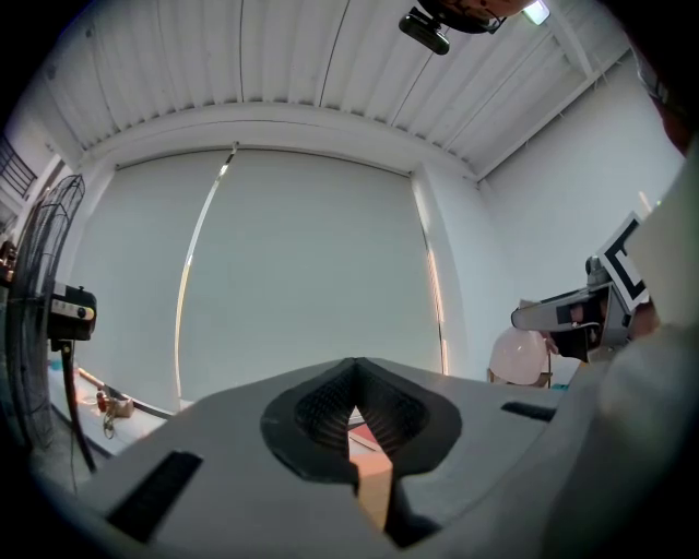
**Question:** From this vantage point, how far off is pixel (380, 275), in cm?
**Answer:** 113.3

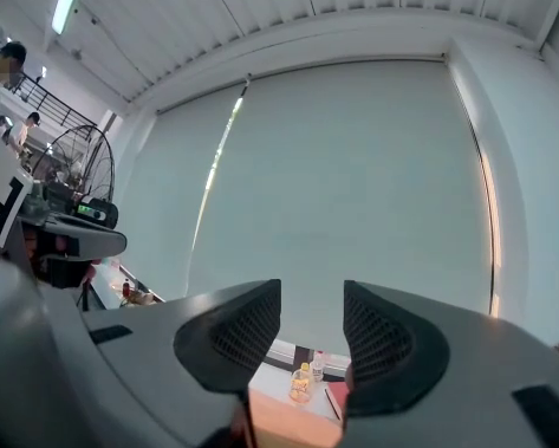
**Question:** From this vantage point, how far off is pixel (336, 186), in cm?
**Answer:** 89.2

